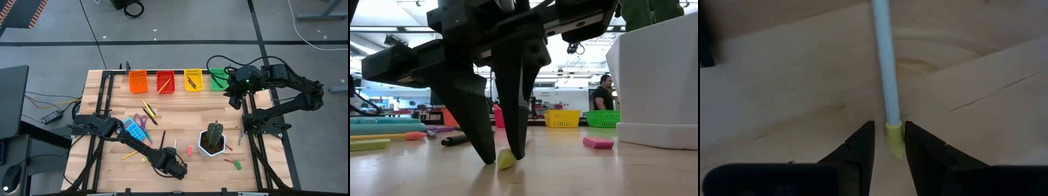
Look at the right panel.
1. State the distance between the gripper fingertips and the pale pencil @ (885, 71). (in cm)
About 3.7 cm from the pale pencil @ (885, 71).
